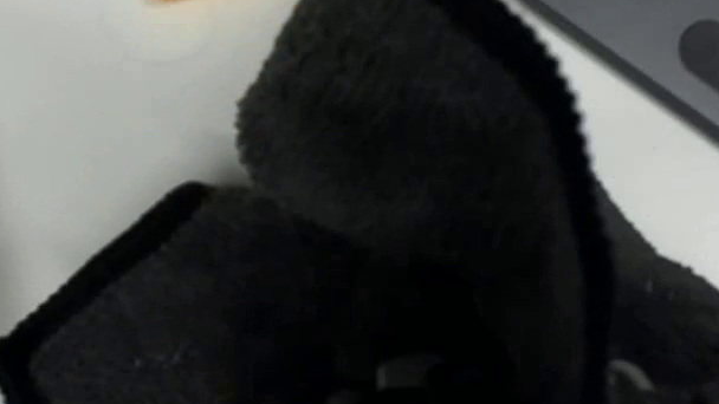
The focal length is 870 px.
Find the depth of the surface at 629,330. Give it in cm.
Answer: 14.8
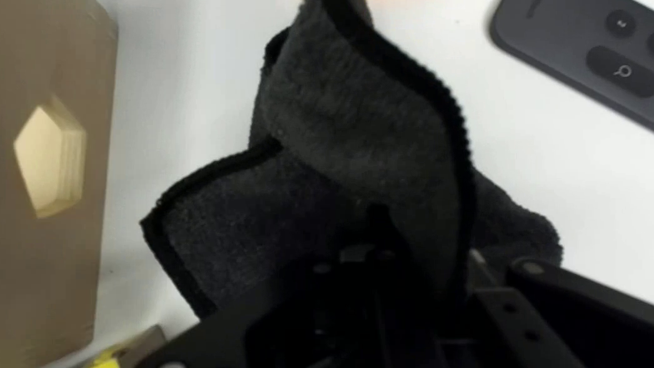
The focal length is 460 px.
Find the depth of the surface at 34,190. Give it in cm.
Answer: 17.1
